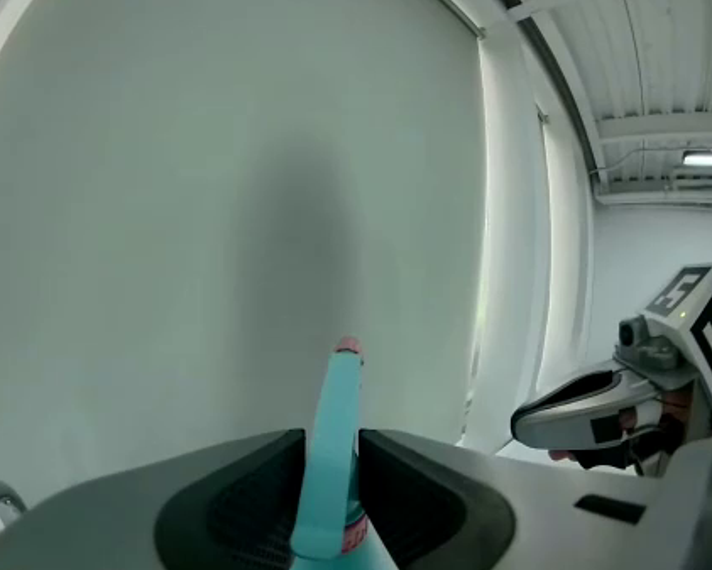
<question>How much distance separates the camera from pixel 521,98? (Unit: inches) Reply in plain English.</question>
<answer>The distance between the lens and pixel 521,98 is 35.9 in.</answer>
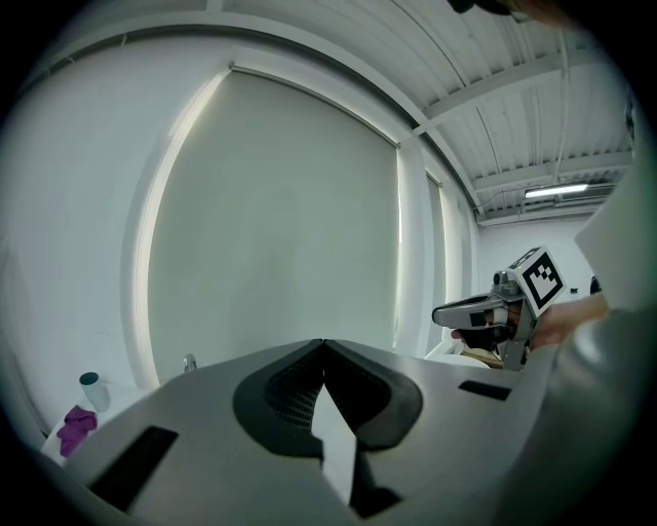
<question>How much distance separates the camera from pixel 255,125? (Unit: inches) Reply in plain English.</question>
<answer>The distance between the lens and pixel 255,125 is 23.3 in.</answer>
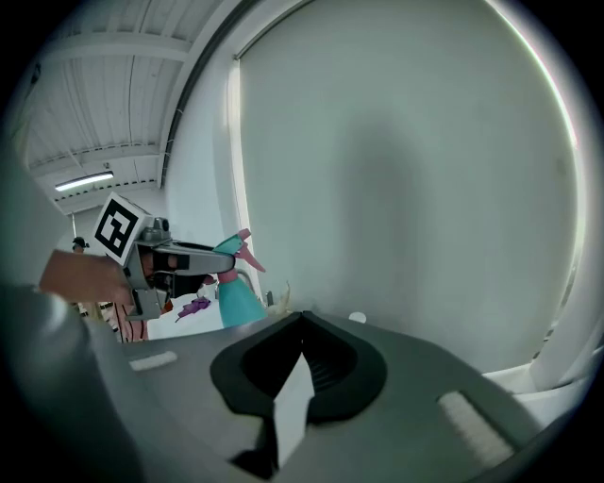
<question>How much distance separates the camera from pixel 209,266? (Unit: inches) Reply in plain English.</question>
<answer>The distance between the lens and pixel 209,266 is 6.6 in.</answer>
